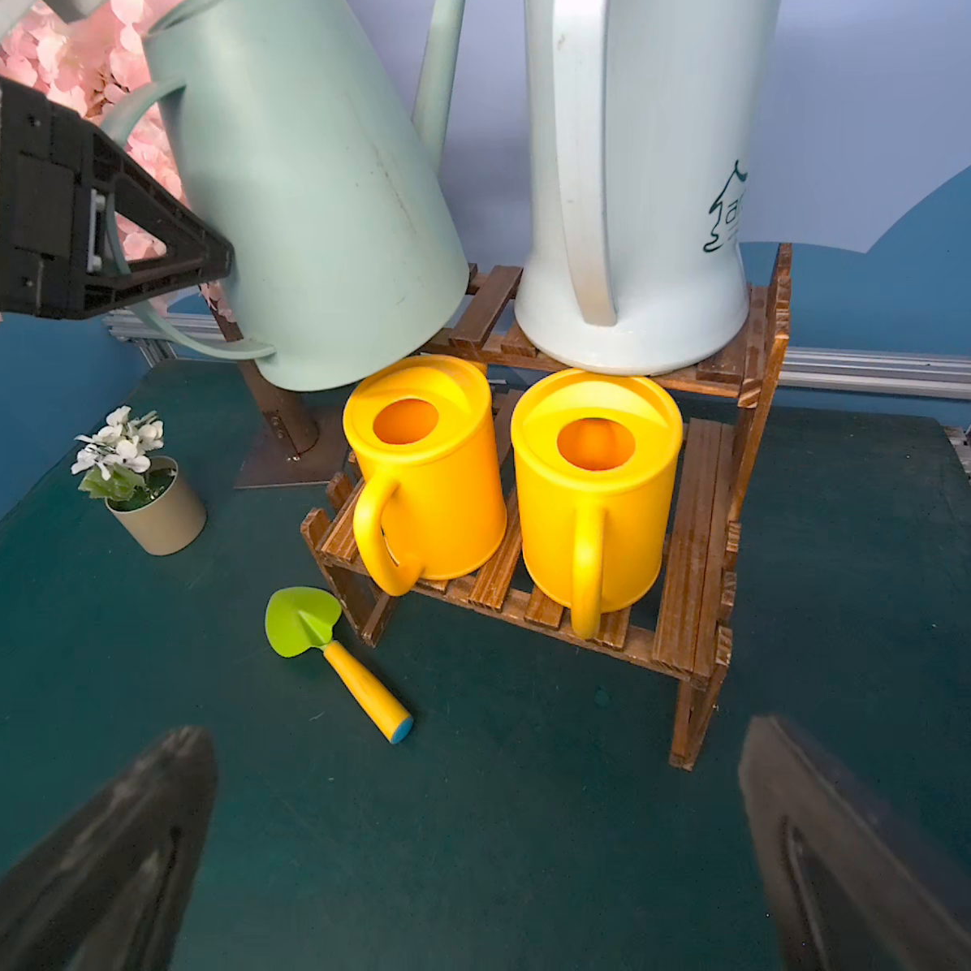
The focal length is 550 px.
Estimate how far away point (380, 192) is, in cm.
26.9
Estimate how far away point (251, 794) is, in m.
0.46
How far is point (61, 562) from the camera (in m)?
0.68
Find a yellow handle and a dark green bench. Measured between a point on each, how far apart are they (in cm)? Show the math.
Yellow handle: pixel (328, 653), depth ≈ 51.1 cm
Dark green bench: pixel (96, 714), depth ≈ 53.1 cm
Offset across the image ≈ 23.9 cm
Depth offset = 53.1 - 51.1 = 2.0 cm
Total distance = sqrt(offset across the image^2 + depth offset^2) = sqrt(23.9^2 + 2.0^2) = 24.0 cm
